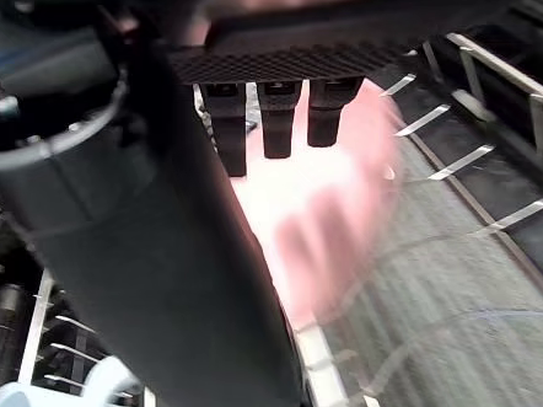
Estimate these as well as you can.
What's the depth of pixel 264,338 in this frame? Measure in cm. 7.7
Is pixel 507,230 nearer to the camera than pixel 146,155, or the other way round? pixel 146,155
Range to pixel 151,193? Measure in cm. 5.2
How far away from the viewer does pixel 150,48 sit? Measure in cm. 5.2
Let me know the depth of pixel 74,285. Measure in cm. 6.0
What distance separates pixel 152,245 from the camera? Measure in cm. 5.5
What is the Euclidean distance between pixel 74,285 and pixel 507,230? Measure in cm. 21.4
